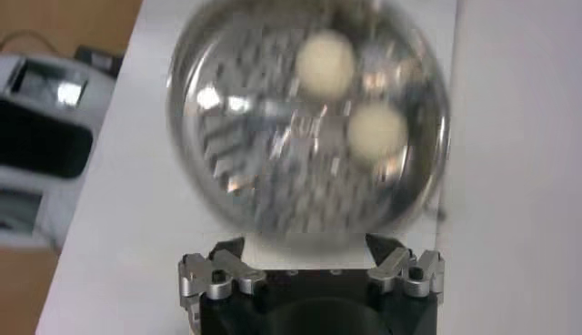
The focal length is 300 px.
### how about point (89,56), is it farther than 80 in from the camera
No

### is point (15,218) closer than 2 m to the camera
Yes

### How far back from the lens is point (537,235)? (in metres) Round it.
Depth: 0.57 m.

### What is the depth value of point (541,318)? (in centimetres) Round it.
It's roughly 54 cm from the lens.

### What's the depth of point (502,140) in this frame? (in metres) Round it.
Depth: 0.57 m.

